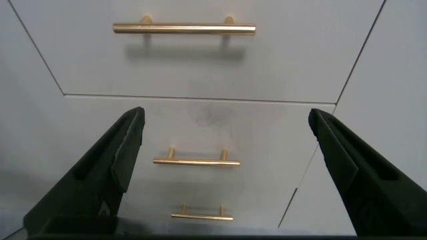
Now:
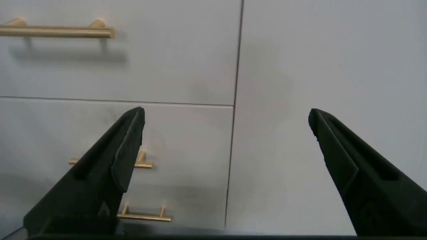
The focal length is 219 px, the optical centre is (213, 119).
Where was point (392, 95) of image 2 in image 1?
out of view
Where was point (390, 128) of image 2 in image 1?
out of view
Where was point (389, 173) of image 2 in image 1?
on the gripper
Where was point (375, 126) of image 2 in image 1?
out of view
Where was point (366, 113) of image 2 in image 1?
out of view
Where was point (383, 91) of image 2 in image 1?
out of view
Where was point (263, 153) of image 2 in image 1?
hidden
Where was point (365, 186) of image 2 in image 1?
on the gripper
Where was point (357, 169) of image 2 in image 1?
on the gripper
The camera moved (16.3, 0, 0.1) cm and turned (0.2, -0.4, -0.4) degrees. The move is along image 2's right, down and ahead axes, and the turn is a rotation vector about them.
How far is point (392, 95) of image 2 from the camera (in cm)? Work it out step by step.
In image 1: out of view, so can't triangulate
Depth by eye: about 25.3 cm
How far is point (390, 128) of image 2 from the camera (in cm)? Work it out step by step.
In image 1: out of view, so can't triangulate
Depth by eye: about 29.2 cm
